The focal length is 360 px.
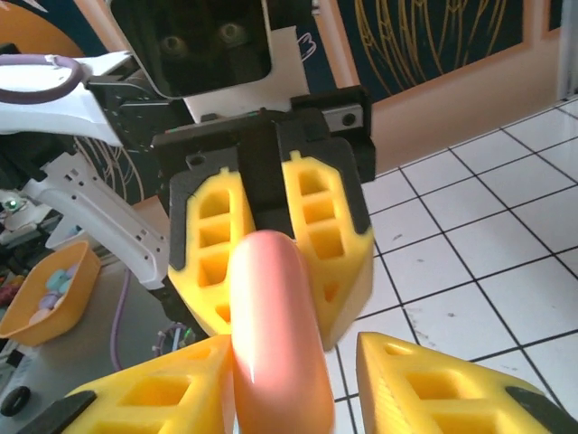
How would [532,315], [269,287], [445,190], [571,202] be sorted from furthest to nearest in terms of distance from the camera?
1. [445,190]
2. [571,202]
3. [532,315]
4. [269,287]

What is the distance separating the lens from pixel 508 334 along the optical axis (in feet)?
1.32

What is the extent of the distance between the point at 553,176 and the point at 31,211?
1486 mm

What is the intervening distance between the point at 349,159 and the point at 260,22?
5.2 cm

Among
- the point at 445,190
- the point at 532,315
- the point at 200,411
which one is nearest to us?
the point at 200,411

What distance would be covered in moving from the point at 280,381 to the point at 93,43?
70.4cm

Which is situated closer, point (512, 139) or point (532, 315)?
point (532, 315)

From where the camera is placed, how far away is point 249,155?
151 millimetres

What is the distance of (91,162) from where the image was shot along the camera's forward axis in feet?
2.39

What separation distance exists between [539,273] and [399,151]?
400 mm

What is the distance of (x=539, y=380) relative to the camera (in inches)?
14.28

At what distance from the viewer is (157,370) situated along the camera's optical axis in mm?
71

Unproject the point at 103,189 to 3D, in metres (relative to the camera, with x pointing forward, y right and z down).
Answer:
(0.434, -0.227, -0.038)

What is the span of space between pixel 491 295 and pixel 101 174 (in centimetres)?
74.1

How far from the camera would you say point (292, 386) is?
74 mm

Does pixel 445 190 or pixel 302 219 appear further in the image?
pixel 445 190

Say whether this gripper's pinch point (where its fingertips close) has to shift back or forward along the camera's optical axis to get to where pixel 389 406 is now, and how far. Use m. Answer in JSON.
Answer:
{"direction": "back", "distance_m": 0.030}

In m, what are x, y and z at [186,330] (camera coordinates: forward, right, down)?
(0.603, -0.173, 0.186)

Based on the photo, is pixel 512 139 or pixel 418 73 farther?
pixel 418 73

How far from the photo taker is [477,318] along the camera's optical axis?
430 millimetres

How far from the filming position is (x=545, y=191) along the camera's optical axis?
52.7 cm

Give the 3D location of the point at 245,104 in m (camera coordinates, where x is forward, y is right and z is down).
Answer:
(0.156, -0.019, -0.051)

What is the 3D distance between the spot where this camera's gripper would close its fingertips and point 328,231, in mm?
40

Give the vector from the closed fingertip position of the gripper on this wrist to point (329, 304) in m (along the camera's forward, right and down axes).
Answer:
(0.011, 0.010, -0.010)

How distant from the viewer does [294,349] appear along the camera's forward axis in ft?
0.26

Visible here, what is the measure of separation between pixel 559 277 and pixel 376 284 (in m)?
0.22

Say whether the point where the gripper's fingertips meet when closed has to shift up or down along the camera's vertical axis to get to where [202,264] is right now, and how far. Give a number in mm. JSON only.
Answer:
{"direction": "up", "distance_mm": 20}
